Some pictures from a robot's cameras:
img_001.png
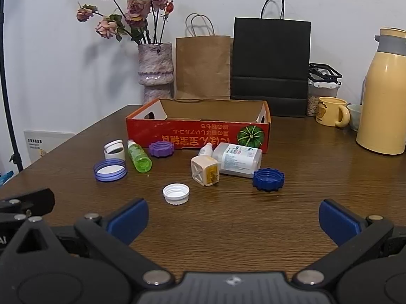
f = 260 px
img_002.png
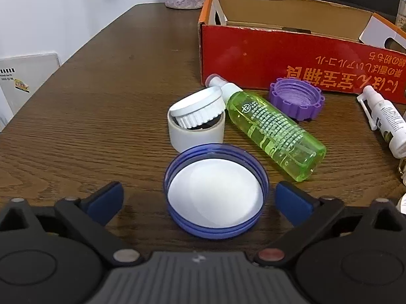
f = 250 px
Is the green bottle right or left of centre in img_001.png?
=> left
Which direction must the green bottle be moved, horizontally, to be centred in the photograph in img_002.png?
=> left
